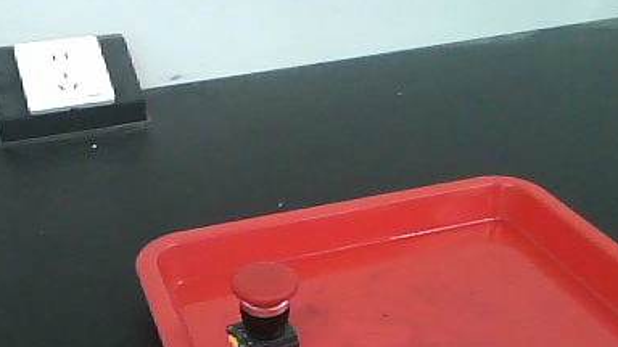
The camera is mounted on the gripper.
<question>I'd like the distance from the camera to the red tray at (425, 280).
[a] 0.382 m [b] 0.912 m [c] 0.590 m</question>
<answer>c</answer>
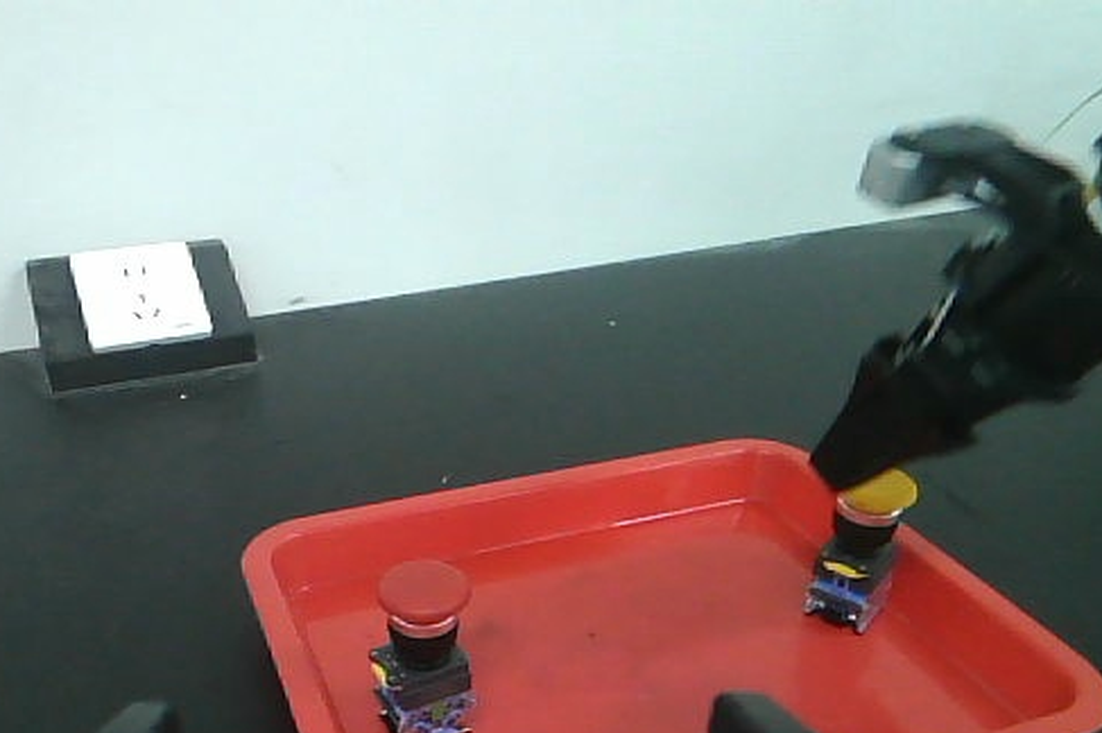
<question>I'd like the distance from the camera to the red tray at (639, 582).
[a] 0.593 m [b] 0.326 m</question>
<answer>a</answer>
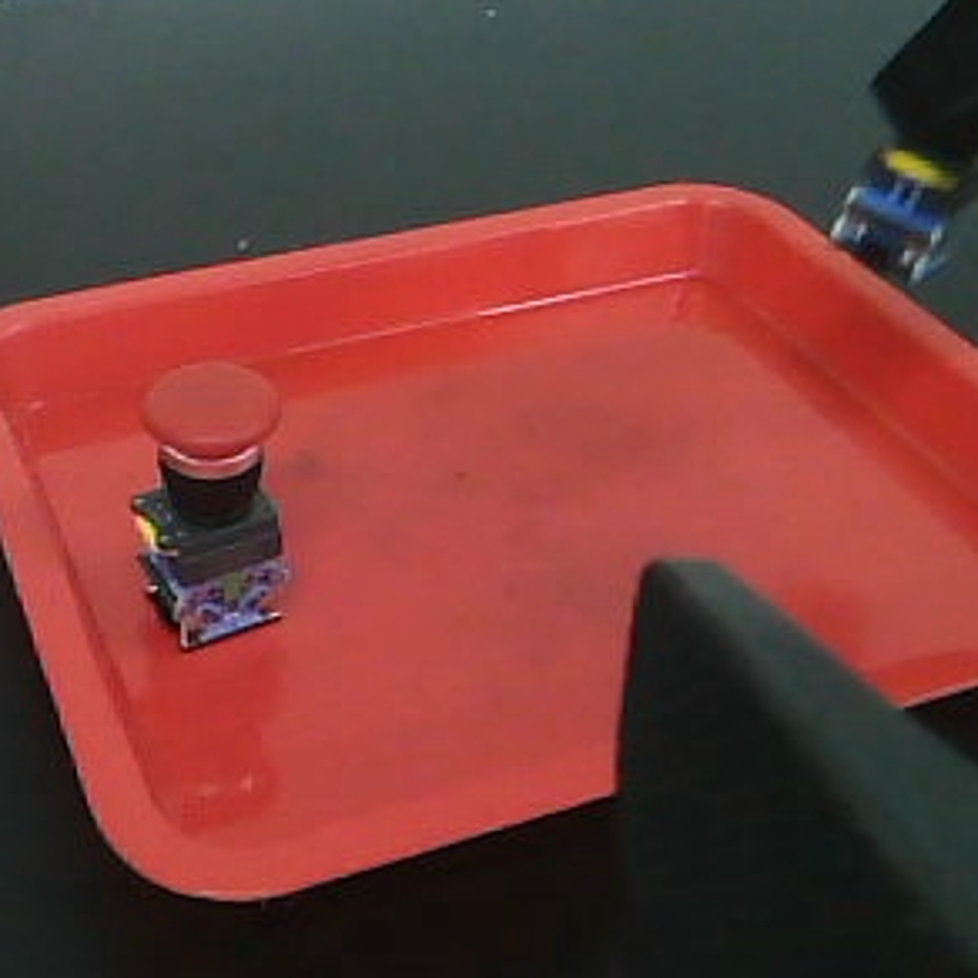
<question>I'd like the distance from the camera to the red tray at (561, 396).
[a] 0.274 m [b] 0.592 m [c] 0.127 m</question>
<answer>b</answer>
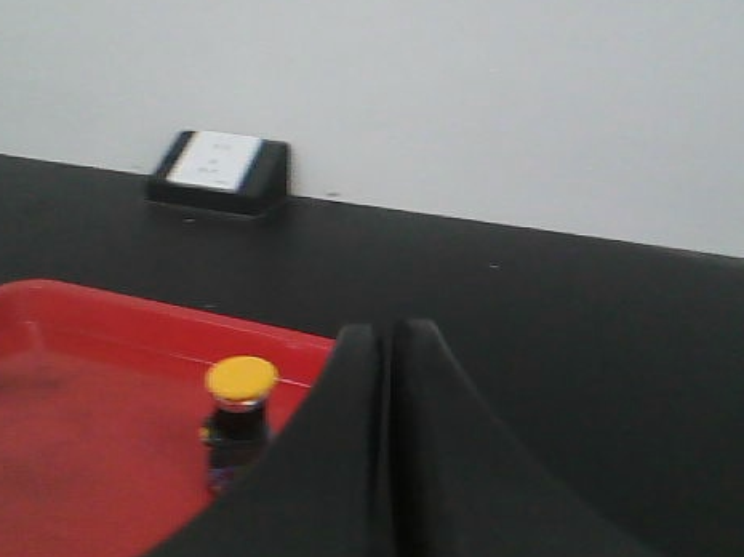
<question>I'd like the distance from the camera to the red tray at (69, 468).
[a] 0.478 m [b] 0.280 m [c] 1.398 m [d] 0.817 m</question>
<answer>a</answer>
